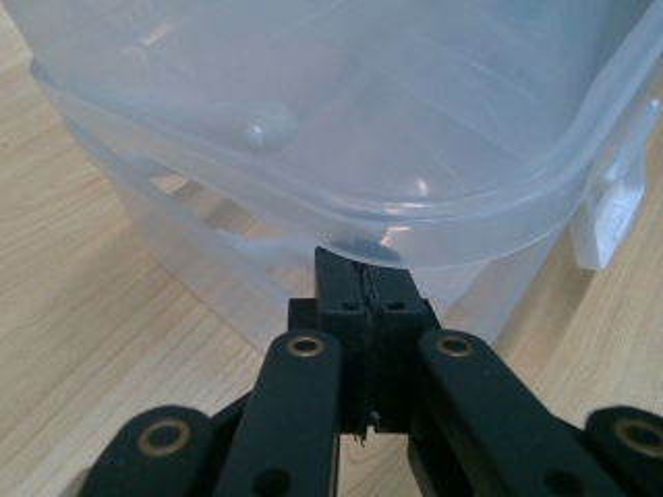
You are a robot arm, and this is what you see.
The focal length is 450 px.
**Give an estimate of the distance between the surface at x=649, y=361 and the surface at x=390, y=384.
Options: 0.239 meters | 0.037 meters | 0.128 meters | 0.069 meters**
0.239 meters

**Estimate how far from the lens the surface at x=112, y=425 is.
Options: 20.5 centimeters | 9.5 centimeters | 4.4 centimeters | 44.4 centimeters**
20.5 centimeters

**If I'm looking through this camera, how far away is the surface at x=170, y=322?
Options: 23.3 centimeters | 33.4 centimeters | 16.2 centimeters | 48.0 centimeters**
23.3 centimeters

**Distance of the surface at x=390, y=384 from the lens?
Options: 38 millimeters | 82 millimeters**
82 millimeters

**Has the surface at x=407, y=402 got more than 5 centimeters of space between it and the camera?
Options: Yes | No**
Yes

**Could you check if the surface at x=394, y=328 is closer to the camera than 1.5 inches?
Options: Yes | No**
No

